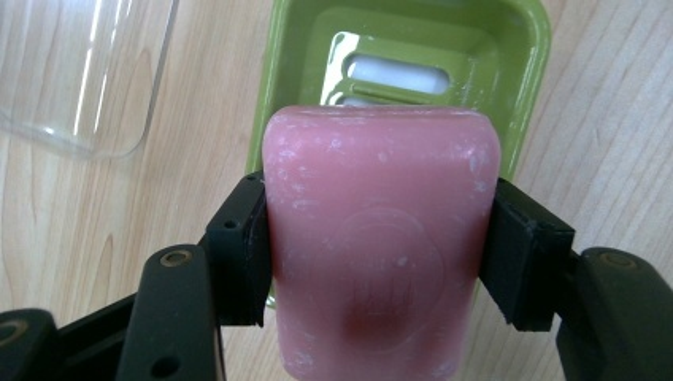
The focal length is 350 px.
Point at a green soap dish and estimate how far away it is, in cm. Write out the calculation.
Pixel: (413, 48)
Edge pixels: (261, 84), (537, 90)
Span in pixels = √((537 − 261)² + (90 − 84)²) = 276 px
True span ≈ 9.1 cm
Distance from the camera = focal length × true span ÷ span in pixels = 350 × 9.1 ÷ 276 = 11.5 cm
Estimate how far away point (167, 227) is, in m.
0.175
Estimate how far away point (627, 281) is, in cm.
6.2
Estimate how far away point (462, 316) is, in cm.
8.5
